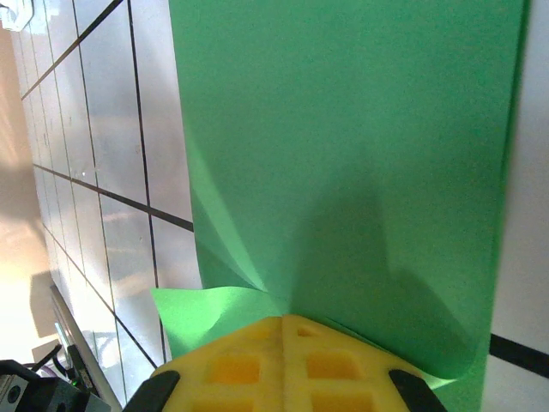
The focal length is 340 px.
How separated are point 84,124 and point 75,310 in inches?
11.70

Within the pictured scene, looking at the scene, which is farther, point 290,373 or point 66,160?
point 66,160

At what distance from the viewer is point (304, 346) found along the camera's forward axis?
0.236ft

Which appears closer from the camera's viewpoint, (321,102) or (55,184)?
(321,102)

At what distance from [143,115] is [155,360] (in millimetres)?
144

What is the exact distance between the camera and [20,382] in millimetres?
137

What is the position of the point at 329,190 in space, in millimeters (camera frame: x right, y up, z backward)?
(13, 4, -78)

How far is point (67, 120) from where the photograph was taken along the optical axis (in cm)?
29.0

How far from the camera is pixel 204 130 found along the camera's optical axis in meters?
0.115

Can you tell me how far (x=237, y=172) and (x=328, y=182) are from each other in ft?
0.120

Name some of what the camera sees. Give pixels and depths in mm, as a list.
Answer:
- paper [343,129]: 72 mm

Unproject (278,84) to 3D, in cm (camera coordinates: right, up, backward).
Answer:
(0.1, 3.1, -8.5)

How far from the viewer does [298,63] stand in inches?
3.10

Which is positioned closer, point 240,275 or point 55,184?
point 240,275

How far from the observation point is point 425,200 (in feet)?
0.199

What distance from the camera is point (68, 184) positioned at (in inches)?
13.12

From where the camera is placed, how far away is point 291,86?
82mm

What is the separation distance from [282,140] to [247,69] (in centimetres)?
2.4
